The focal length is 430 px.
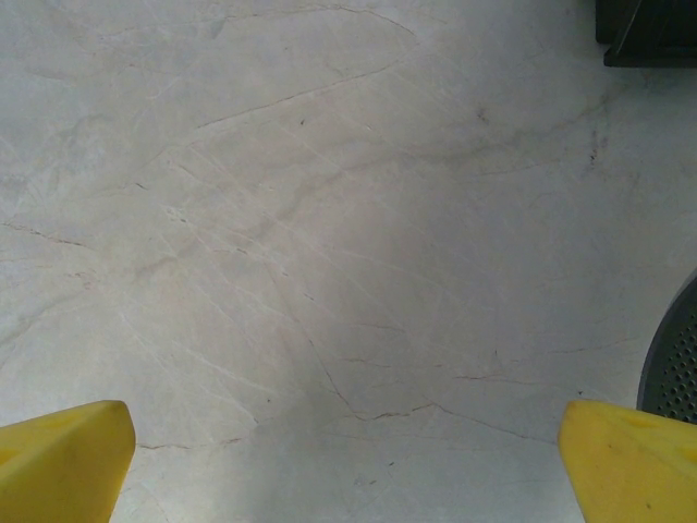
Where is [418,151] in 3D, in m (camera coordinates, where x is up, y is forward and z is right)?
(0.054, 0.210, 0.037)

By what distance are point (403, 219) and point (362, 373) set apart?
0.075m

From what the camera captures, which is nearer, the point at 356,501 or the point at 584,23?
the point at 356,501

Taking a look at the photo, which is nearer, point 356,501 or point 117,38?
point 356,501

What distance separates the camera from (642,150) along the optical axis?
20.9 cm

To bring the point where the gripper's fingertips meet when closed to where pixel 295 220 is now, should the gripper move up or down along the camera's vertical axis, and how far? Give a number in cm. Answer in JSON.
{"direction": "up", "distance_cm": 5.6}

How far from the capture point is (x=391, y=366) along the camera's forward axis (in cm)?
20.0

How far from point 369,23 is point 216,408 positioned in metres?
0.203

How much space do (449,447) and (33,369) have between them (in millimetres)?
199

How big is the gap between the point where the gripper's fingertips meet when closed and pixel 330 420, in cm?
11.2

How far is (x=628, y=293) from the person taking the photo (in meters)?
0.203

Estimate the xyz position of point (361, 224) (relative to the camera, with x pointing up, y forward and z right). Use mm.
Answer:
(18, 206, 9)

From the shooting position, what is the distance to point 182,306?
20.3 cm

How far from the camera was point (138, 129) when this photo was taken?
211 mm

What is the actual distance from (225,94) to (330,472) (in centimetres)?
18.9

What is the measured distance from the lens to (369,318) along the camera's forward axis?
202 mm

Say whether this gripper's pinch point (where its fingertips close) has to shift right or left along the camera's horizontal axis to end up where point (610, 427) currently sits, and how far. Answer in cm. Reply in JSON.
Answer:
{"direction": "right", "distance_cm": 4.9}

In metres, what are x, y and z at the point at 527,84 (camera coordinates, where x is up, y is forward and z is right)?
(0.089, 0.213, 0.093)

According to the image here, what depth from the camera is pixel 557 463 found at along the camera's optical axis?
0.196 m

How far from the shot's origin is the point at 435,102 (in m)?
0.212

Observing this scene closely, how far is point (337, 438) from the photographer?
0.197m

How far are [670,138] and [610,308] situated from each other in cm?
9.1

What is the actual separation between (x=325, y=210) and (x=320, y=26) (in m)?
0.095

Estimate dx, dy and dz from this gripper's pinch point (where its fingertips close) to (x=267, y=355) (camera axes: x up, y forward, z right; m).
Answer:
(-0.008, 0.108, -0.036)
